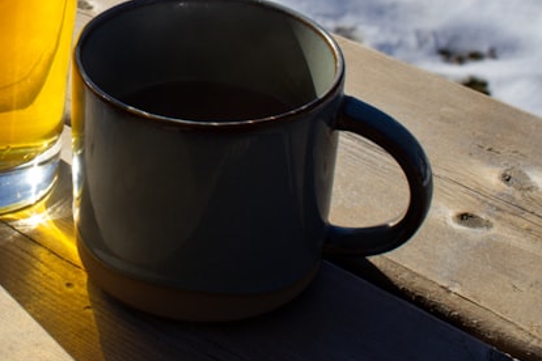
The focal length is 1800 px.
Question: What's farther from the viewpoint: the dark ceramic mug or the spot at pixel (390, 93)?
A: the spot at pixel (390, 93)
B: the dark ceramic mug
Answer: A: the spot at pixel (390, 93)

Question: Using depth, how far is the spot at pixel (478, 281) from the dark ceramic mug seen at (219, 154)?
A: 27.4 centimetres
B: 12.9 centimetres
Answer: B: 12.9 centimetres

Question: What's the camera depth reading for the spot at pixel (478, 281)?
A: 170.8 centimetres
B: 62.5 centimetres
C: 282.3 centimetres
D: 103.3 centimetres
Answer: B: 62.5 centimetres

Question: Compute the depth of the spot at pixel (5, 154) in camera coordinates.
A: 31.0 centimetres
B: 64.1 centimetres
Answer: B: 64.1 centimetres

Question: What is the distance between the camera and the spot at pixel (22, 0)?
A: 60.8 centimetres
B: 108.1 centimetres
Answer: A: 60.8 centimetres

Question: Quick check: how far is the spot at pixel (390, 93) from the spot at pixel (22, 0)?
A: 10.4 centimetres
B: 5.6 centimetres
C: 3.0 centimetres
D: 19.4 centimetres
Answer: D: 19.4 centimetres

